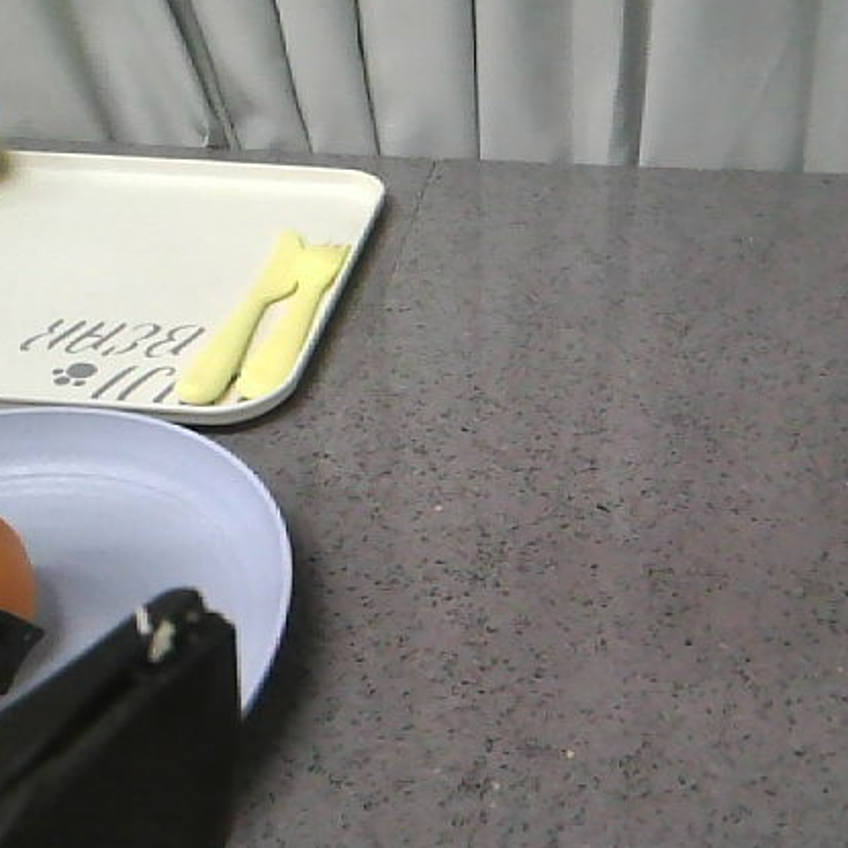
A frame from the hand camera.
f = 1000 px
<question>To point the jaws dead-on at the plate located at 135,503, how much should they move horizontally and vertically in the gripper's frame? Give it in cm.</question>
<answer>16.0 cm left, 11.3 cm down</answer>
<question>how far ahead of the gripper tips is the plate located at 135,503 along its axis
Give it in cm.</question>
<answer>approximately 25.2 cm</answer>
